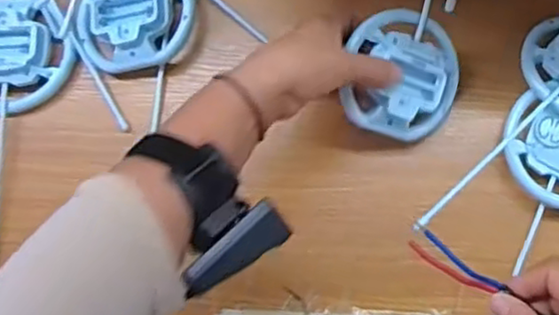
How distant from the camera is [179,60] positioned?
0.625 meters

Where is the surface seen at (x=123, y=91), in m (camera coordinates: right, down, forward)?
(-0.136, -0.061, 0.636)

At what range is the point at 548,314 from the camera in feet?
1.324

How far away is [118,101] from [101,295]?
0.283m

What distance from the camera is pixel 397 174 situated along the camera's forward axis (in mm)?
560

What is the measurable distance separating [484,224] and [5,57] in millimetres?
432

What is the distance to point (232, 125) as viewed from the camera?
0.441m

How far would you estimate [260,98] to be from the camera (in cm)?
44.7

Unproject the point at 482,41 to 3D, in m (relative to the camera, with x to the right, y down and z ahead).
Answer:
(0.179, -0.102, 0.573)

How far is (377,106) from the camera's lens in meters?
0.527

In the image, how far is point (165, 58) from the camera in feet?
1.986

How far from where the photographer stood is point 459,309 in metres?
0.539

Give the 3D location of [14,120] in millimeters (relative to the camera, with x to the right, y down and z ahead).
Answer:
(-224, -35, 633)

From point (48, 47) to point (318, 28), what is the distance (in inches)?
10.39

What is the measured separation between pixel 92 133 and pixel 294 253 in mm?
216

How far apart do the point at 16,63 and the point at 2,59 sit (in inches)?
0.56

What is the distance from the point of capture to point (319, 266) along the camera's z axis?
564 mm
